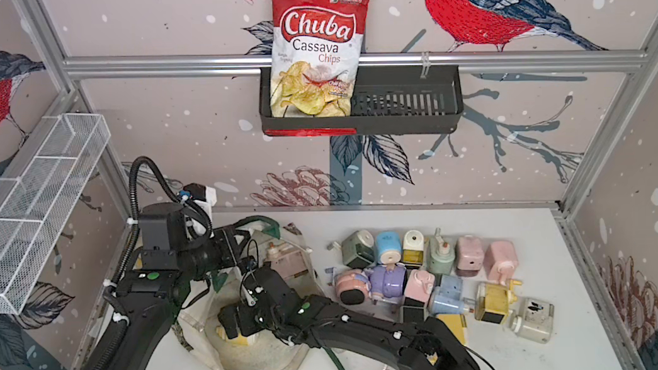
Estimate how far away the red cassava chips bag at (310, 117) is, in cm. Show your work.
True span ≈ 15.8 cm
Opposite edges: (271, 117), (350, 117)
Apparent span = 350 - 271 = 79 px
Focal length ≈ 460 px
Distance = focal length * true span / apparent span = 460 * 15.8 / 79 = 92.0 cm
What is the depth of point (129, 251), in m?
0.65
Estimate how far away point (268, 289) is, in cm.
77.7
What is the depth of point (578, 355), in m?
0.96
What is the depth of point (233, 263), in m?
0.74
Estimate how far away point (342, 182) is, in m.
1.23
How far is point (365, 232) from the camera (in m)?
1.10
